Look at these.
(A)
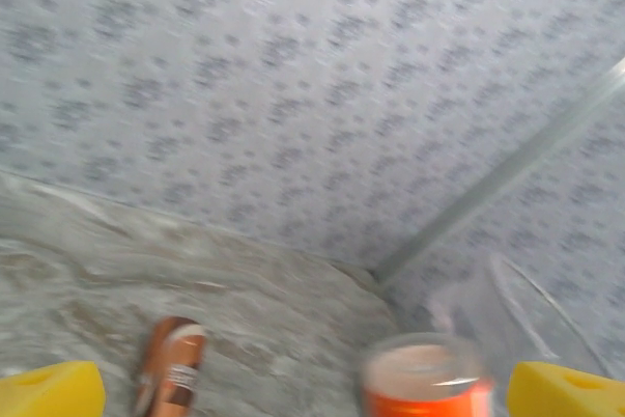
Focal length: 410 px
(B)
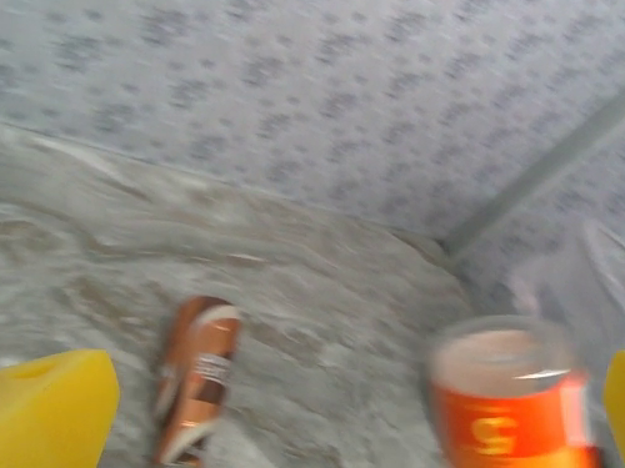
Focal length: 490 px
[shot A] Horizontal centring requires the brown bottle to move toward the right.
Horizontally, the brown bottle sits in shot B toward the left.
